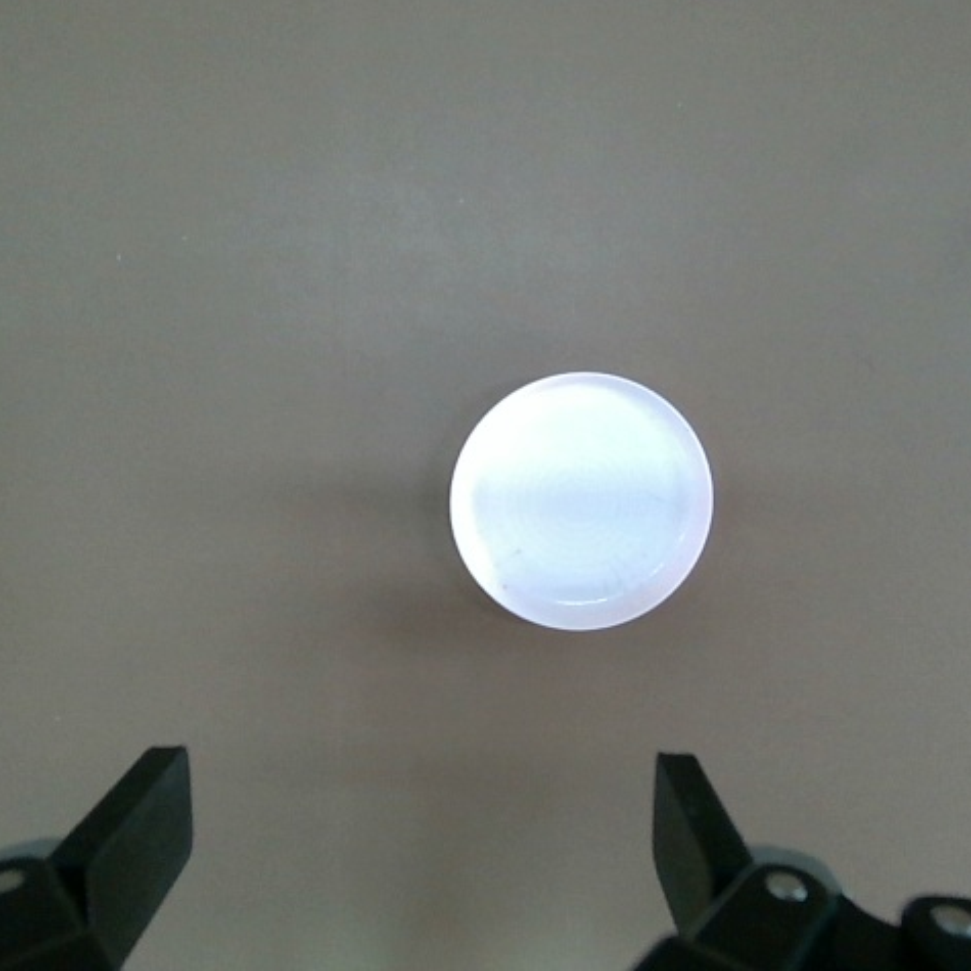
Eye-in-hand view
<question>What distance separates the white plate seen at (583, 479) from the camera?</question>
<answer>about 56.6 centimeters</answer>
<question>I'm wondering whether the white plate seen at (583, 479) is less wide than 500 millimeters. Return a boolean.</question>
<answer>true</answer>
